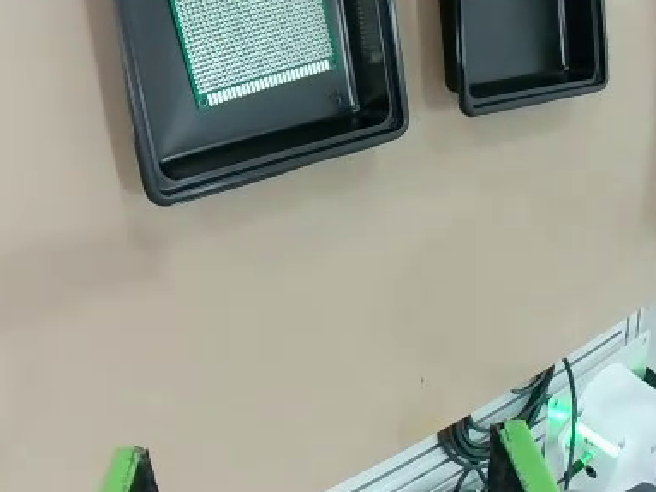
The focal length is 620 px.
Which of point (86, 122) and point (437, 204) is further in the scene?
point (437, 204)

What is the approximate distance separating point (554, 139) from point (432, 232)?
0.124 m

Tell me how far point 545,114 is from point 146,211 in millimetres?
276

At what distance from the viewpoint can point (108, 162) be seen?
0.875 ft

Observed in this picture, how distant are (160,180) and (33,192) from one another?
2.34 inches

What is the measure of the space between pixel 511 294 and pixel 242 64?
0.255 metres

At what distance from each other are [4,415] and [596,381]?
28.33 inches

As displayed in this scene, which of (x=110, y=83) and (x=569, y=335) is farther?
(x=569, y=335)

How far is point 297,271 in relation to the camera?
1.095 feet

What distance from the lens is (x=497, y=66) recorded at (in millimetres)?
369

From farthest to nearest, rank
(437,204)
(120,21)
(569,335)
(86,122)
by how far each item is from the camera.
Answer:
(569,335)
(437,204)
(86,122)
(120,21)

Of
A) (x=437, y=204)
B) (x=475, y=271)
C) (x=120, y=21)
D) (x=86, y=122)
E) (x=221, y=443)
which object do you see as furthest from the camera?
(x=475, y=271)

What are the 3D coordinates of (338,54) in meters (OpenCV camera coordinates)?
(0.005, -0.100, 0.312)

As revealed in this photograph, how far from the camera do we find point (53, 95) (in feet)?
0.808

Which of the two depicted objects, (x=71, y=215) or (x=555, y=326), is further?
(x=555, y=326)

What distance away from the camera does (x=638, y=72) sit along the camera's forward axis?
1.491 feet

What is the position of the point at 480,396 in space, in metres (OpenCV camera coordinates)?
(0.114, 0.112, 0.443)

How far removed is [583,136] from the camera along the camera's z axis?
0.433 meters

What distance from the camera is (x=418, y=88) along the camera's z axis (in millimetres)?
345

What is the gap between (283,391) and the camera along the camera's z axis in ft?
1.142

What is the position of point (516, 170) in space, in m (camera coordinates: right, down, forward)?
(0.127, -0.051, 0.402)

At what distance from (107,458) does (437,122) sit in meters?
0.265

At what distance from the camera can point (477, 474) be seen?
0.701m
